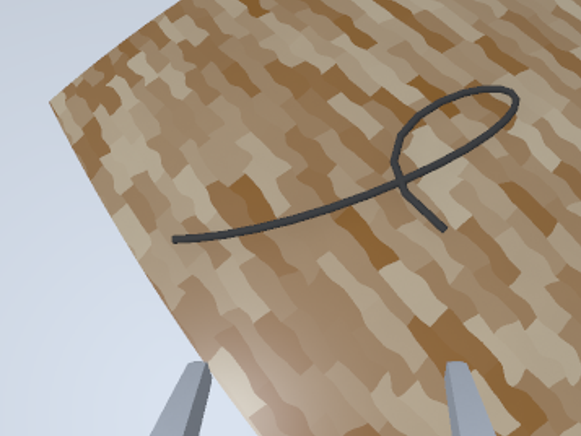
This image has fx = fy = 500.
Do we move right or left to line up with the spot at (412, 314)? Right
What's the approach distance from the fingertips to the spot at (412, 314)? 6.9 centimetres
